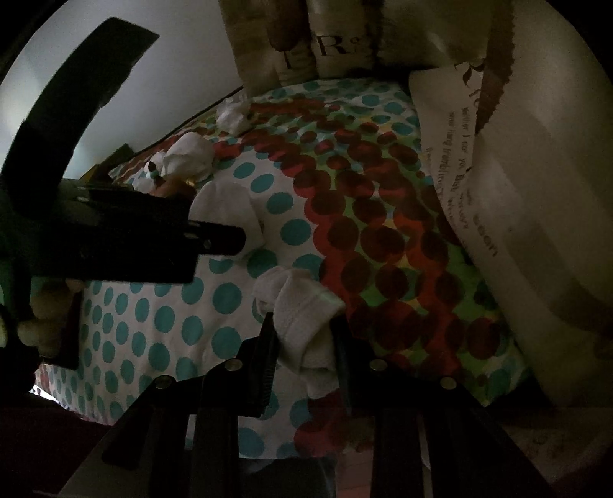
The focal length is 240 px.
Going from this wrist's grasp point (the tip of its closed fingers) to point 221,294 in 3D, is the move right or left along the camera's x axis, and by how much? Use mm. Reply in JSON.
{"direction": "left", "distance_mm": 66}

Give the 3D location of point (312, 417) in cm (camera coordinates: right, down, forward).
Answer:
(0.4, 9.9, 12.5)

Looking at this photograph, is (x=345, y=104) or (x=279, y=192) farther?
(x=345, y=104)

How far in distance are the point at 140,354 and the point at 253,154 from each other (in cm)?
23.6

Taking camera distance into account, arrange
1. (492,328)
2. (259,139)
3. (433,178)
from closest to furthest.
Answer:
(492,328), (433,178), (259,139)

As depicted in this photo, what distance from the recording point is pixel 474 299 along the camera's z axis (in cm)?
13.5

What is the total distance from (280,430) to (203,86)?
0.447 meters

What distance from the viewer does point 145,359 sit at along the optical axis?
16.0 centimetres

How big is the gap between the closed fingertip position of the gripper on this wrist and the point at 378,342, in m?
0.048

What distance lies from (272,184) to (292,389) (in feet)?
0.566

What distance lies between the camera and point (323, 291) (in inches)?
4.28

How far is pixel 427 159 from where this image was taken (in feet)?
0.573

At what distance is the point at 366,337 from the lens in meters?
0.141

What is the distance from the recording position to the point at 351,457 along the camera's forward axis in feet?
0.356

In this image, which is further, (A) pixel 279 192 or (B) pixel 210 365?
(A) pixel 279 192

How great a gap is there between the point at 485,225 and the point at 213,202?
0.172 meters

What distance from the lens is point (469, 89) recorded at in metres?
0.141

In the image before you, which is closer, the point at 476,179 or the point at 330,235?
the point at 476,179

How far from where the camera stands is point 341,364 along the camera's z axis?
8.6cm

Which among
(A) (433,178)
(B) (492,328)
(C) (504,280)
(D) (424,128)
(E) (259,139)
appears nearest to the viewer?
(C) (504,280)

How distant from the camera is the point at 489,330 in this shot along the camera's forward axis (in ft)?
0.405

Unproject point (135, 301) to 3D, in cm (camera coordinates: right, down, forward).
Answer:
(-17.0, 4.0, 18.8)

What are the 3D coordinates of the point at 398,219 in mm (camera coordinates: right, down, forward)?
(72, -32, 170)

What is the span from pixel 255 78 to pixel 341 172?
0.243 m

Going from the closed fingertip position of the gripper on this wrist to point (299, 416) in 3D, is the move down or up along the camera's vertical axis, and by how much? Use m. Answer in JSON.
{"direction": "down", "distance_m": 0.063}

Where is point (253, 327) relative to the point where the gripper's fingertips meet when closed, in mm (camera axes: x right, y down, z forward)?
(-38, 10, 28)

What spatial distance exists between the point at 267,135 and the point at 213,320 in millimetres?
214
